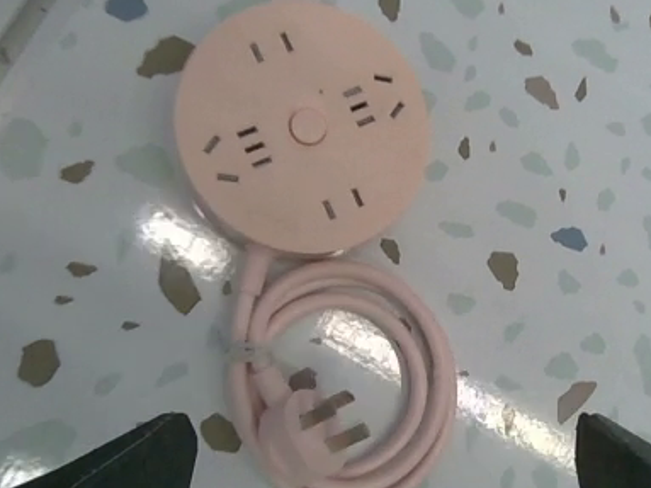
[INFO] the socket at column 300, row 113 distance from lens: 10.2 inches.
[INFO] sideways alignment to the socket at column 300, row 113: Left: 1.5 inches.
